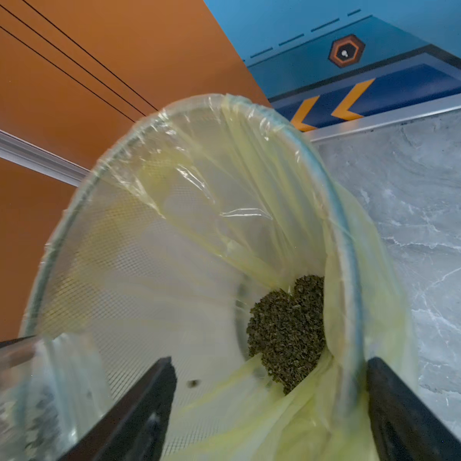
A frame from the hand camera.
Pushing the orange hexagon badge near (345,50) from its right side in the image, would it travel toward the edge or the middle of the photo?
the middle
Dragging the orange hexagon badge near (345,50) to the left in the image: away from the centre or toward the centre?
toward the centre
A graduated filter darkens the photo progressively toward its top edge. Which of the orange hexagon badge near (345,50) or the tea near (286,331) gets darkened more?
the orange hexagon badge
